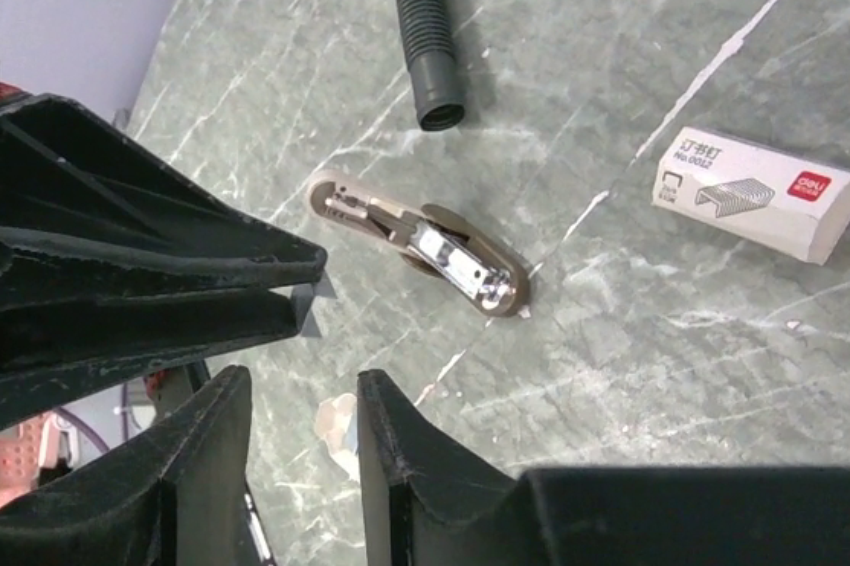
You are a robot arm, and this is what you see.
Query: How wide is the white cardboard staple box at (782,200), for grasping purposes? Tell me briefly.
Result: My estimate is 2.8 cm.
Query: What's the range from the camera to the white cardboard staple box at (782,200)? Tell me briefly.
Result: Maybe 19.8 cm.
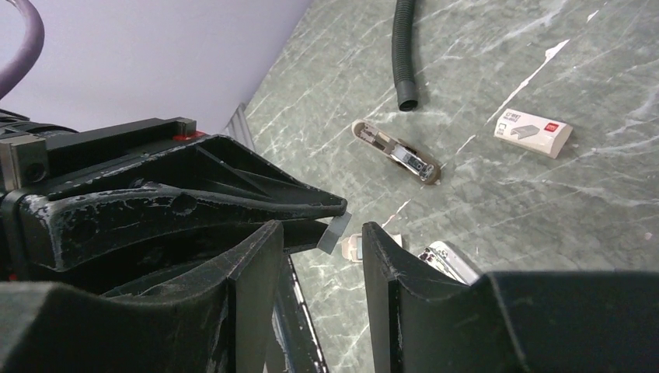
Query: How wide is the small labelled box at (538,134), for grasping purposes? Tell me briefly.
Result: My estimate is 2.9 cm.
Query: What's the range from the camera to the small labelled box at (538,134)? Tell me briefly.
Result: Maybe 28.4 cm.
